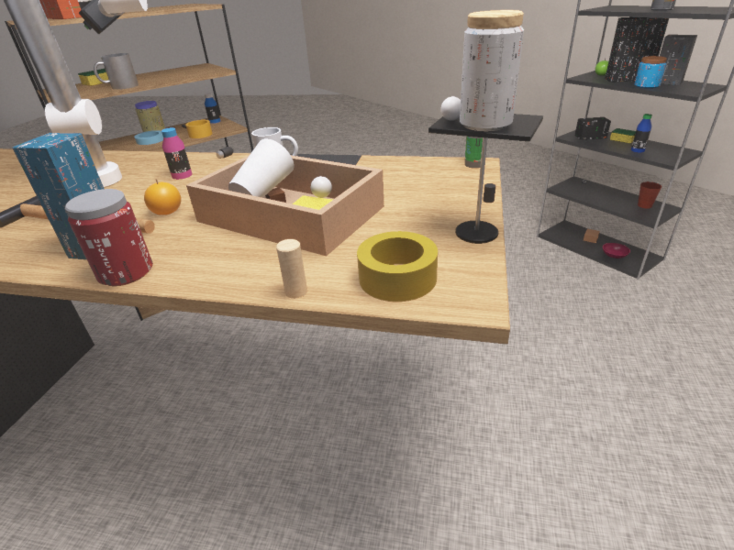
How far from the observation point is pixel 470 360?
1.643m

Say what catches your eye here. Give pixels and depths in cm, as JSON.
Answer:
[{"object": "box", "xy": [59, 179], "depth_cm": 68.1}, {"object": "ball", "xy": [450, 108], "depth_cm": 65.3}, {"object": "jar", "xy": [491, 69], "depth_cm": 57.3}]

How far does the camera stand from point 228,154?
3.816ft

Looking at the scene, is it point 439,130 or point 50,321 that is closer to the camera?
point 439,130

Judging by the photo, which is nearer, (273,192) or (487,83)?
(487,83)

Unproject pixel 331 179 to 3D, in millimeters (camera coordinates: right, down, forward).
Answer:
(-69, -189, 886)

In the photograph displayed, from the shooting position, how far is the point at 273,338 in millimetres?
1804

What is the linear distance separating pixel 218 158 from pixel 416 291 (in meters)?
0.767

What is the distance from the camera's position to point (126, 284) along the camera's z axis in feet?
2.291

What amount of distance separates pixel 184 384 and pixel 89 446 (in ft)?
1.093

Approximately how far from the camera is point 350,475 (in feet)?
4.257

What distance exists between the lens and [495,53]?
0.563m

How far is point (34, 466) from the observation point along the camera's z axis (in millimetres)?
1383

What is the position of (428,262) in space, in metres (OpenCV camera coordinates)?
(0.084, -0.017, 0.613)

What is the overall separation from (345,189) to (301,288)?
313mm

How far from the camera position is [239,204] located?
2.544 ft

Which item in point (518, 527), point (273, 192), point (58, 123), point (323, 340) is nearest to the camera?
point (273, 192)

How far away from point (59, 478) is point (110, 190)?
112.4cm
